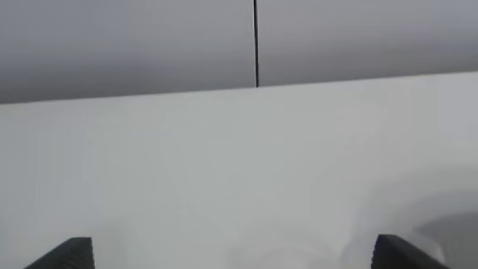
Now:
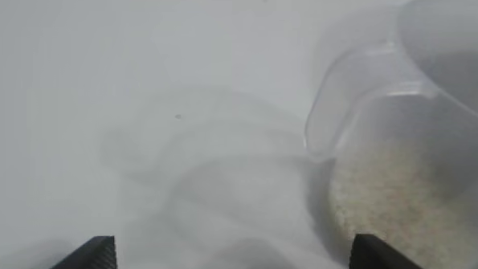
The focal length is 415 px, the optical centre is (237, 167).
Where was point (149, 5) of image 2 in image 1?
[270, 145]
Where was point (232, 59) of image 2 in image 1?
[313, 190]
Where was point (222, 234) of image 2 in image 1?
out of view
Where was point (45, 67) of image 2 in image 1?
[206, 190]
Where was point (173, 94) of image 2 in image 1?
[270, 214]
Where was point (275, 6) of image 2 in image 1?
[356, 146]
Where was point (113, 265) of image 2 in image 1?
on the gripper
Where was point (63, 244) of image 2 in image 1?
out of view
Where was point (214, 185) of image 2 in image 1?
out of view
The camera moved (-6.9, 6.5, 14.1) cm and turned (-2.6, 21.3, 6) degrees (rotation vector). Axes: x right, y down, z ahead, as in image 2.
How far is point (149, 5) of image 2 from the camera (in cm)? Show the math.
Same point in image 1: (270, 145)
Lens distortion: small
Corrected for the turn = (270, 145) rotated by (2.6, -21.3, -6) degrees = (108, 129)
Parallax in y = 129 - 5 = 124 px
Pixels from centre = 129 - 167 = -38 px
Depth = (focal length × move down - pixels from centre × move ahead) / parallax = (415 × 6.5 - (-38) × 14.1) / 124 = (2697.5 - (-535.8)) / 124 = 3233.3 / 124 = 26.1 cm
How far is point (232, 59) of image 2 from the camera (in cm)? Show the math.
Same point in image 1: (313, 190)
Lens distortion: small
Corrected for the turn = (313, 190) rotated by (2.6, -21.3, -6) degrees = (158, 171)
Parallax in y = 171 - 59 = 112 px
Pixels from centre = 171 - 167 = 4 px
Depth = (focal length × move down - pixels from centre × move ahead) / parallax = (415 × 6.5 - 4 × 14.1) / 112 = (2697.5 - 56.4) / 112 = 2641.1 / 112 = 23.6 cm
